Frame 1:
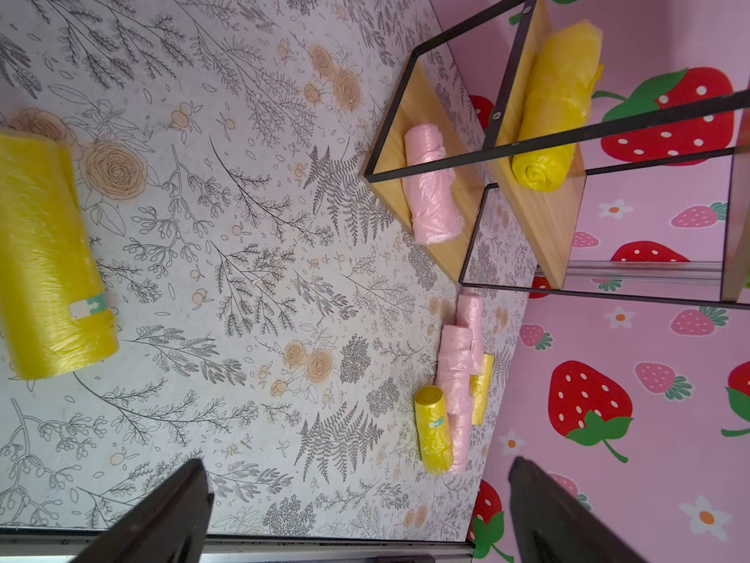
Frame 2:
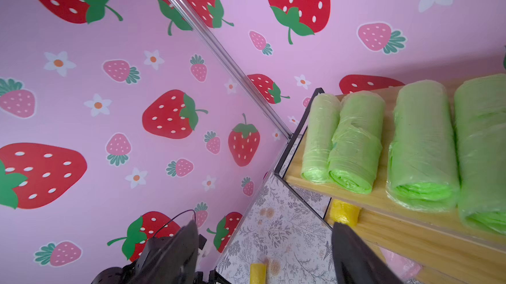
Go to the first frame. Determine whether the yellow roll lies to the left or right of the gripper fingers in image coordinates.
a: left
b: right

a

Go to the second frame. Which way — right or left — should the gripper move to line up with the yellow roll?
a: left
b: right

b

